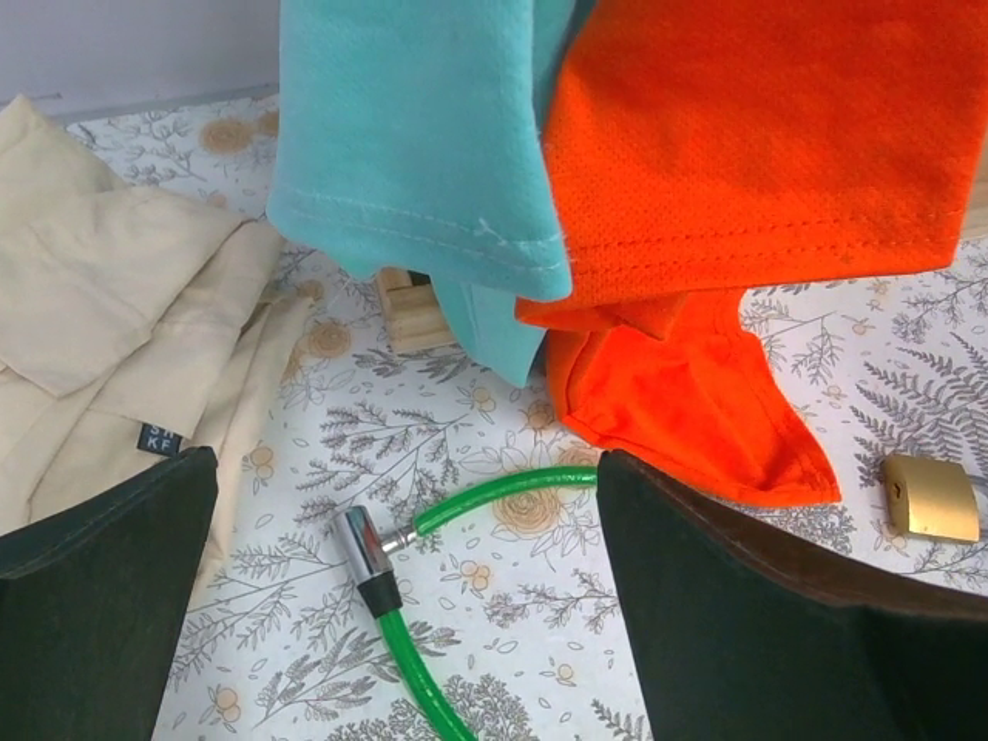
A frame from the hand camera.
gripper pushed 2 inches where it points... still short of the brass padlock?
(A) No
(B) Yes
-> (B)
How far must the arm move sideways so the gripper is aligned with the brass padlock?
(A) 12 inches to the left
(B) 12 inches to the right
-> (B)
